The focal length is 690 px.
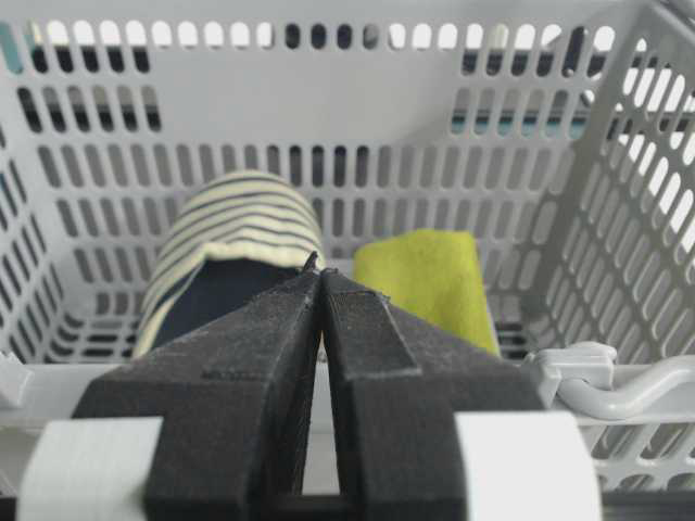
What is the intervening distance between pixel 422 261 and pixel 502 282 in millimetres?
158

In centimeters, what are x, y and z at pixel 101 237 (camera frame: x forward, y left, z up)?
(55.9, 18.9, 1.5)

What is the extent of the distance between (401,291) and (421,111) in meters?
0.133

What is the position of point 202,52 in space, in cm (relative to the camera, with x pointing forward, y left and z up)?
(44.9, 8.6, 13.2)

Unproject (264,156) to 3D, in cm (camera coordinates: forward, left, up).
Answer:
(50.8, 5.2, 7.3)

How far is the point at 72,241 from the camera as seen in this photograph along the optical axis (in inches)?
21.77

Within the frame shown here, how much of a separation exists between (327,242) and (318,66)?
0.154m

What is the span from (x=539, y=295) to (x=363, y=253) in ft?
0.598

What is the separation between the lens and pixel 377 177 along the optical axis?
20.69 inches

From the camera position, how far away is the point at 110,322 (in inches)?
22.60

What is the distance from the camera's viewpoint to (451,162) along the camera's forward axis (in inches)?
21.02

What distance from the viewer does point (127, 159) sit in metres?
0.505

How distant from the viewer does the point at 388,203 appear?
0.537 m

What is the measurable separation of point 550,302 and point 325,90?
0.810ft

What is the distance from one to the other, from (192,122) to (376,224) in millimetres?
170

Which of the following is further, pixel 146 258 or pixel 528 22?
pixel 146 258

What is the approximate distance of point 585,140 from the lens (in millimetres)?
494

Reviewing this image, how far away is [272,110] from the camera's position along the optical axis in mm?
480

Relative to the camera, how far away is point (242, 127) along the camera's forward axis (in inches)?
19.26
